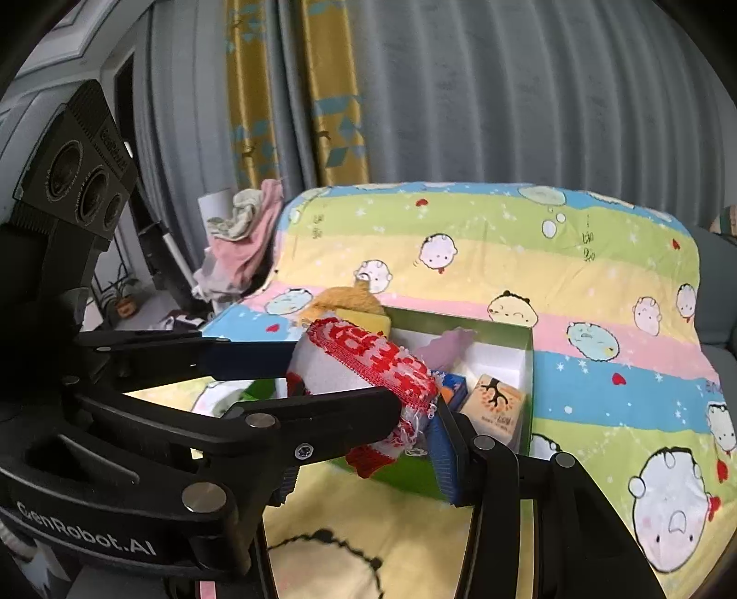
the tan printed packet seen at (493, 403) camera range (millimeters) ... 224
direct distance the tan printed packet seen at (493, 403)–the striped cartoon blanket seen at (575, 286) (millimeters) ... 356
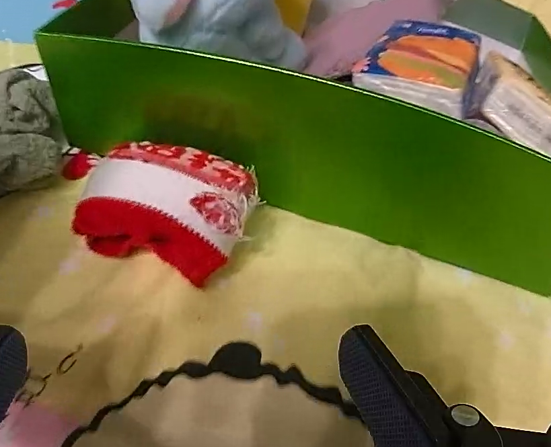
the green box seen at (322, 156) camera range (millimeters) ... 159
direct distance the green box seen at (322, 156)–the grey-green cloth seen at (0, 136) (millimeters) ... 149
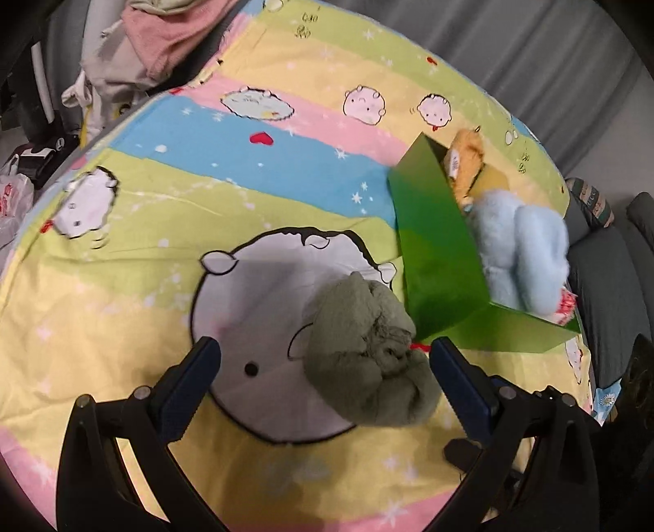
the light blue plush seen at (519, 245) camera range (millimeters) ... 127
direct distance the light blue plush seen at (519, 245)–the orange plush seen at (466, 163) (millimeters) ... 77
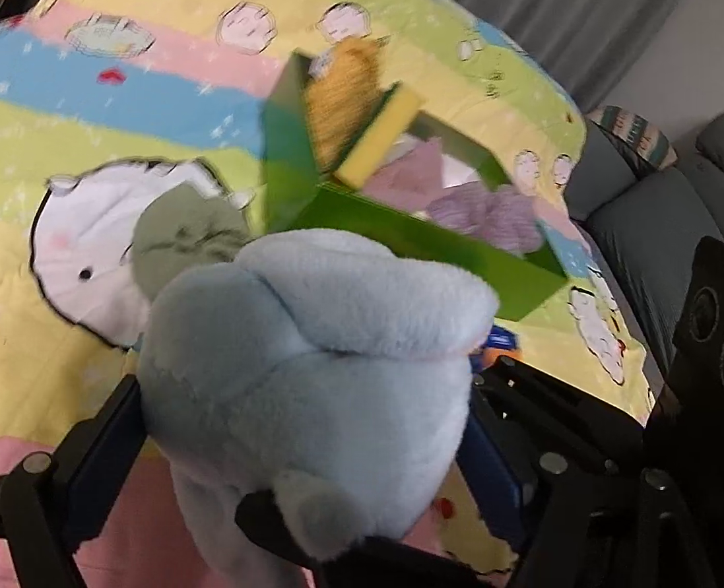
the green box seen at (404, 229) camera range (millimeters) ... 242
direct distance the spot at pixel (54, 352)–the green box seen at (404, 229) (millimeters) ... 204
